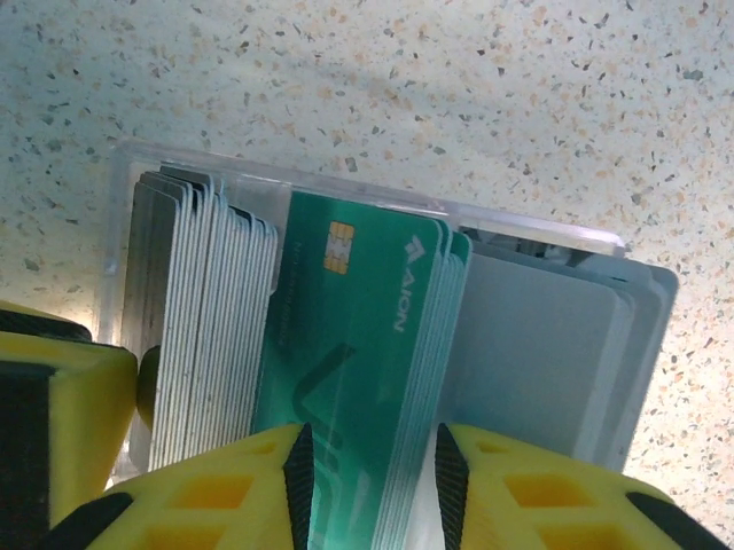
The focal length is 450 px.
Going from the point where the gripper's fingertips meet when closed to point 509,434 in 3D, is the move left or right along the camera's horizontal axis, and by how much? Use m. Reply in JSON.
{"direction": "right", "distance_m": 0.026}

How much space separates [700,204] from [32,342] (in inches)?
7.93

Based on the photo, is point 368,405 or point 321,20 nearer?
point 368,405

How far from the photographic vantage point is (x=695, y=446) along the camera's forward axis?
18.3cm

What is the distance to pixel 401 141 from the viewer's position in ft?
0.46

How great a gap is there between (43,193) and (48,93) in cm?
2.7

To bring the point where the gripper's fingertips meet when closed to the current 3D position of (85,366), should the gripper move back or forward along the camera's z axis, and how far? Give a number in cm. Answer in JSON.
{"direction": "back", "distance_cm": 1.8}

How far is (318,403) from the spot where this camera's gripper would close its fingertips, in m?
0.01

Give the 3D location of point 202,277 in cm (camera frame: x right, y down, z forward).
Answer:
(-3.0, 0.0, 8.2)

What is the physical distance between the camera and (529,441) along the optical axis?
0.08 metres

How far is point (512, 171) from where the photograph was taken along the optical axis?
0.15m

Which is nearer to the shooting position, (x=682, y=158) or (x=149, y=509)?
(x=149, y=509)

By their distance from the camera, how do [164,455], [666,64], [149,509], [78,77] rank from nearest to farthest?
1. [149,509]
2. [164,455]
3. [78,77]
4. [666,64]

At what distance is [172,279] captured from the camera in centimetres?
8.1

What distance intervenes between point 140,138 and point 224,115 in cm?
2.5

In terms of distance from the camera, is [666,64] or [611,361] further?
[666,64]

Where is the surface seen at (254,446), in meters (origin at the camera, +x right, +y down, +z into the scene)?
(-0.020, 0.030, 0.079)

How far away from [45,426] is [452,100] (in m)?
0.13

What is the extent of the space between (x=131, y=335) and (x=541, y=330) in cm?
10.0

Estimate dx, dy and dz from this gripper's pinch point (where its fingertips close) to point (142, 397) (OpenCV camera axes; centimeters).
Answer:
(-5.0, -1.0, 0.2)

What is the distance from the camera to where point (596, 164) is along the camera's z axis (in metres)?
0.15

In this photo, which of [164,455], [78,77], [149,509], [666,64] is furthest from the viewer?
[666,64]

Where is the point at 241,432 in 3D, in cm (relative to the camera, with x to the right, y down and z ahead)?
(-2.6, 3.1, 9.1)

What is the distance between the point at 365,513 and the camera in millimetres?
89

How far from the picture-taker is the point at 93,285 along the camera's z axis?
5.24 inches

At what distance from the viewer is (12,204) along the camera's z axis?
12.5cm

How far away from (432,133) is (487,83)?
2.4 centimetres
